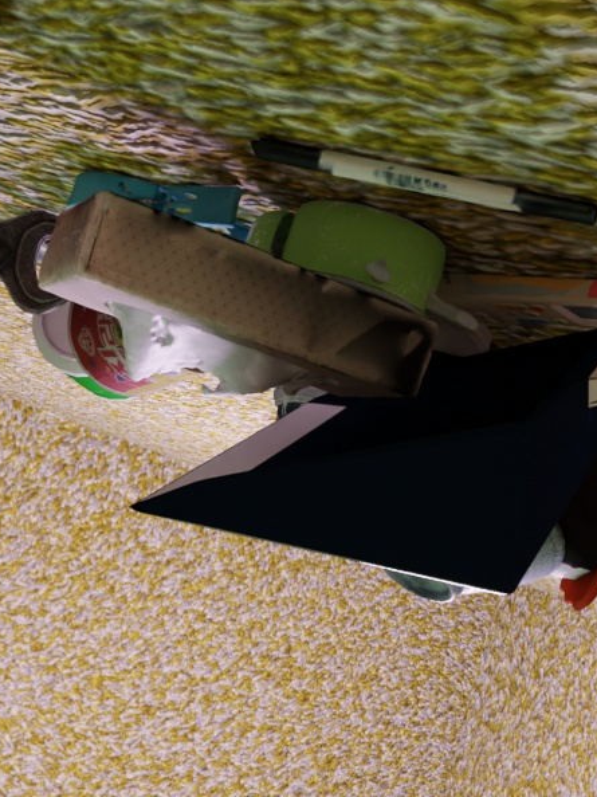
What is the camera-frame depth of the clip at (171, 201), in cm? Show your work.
Edge pixels: (71, 190), (249, 225)
Physical size across the line of sight ≈ 10.3 cm
Size in pixels = sqrt((249 - 71)^2 + (225 - 190)^2) = 181 px
Focal length ≈ 1230 px
Distance = focal length * physical size / size in pixels = 1230 * 10.3 / 181 = 70.0 cm
